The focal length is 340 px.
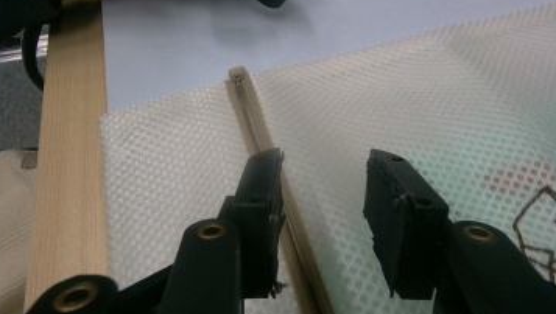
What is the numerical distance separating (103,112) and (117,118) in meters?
0.051

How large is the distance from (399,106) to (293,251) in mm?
102

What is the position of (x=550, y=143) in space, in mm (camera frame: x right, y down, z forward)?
(133, -7, 159)

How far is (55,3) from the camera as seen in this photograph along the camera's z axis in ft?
0.833

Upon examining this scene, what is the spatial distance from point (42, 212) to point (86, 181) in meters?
0.027

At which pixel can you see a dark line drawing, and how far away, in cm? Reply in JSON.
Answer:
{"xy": [552, 226], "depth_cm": 14.0}

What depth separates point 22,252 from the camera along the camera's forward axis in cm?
22.9

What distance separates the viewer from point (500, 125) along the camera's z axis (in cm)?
16.6

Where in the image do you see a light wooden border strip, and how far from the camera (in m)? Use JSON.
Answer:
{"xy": [75, 132], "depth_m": 0.219}

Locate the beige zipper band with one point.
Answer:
(262, 143)

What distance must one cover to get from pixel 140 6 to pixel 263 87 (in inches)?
4.87

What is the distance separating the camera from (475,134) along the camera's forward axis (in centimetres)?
16.6

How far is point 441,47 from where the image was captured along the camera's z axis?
0.208 meters

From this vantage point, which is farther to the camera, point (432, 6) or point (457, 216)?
point (432, 6)

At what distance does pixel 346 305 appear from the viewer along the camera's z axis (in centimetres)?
13.0

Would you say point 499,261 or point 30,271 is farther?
point 30,271

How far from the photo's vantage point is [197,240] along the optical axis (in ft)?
0.228

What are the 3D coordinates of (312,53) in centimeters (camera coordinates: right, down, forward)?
(2.3, -6.8, 22.3)

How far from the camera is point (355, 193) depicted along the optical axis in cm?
15.9
